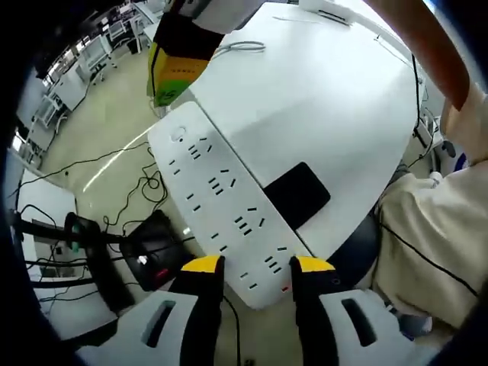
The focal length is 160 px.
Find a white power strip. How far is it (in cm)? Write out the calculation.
Pixel: (220, 202)
Endpoints: (191, 231), (256, 182)
Span in the image = √((256 − 191)² + (231 − 182)²) = 81 px
Physical span ≈ 7.2 cm
Depth = focal length × physical span / span in the image = 160 × 7.2 / 81 = 14.2 cm
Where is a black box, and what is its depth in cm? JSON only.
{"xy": [149, 255], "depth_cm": 70.2}
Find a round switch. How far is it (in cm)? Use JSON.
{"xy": [178, 136], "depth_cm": 15.4}
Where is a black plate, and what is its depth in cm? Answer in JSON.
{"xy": [299, 193], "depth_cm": 15.4}
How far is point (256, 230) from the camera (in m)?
0.129
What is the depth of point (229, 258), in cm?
12.3
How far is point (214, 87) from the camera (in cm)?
19.4
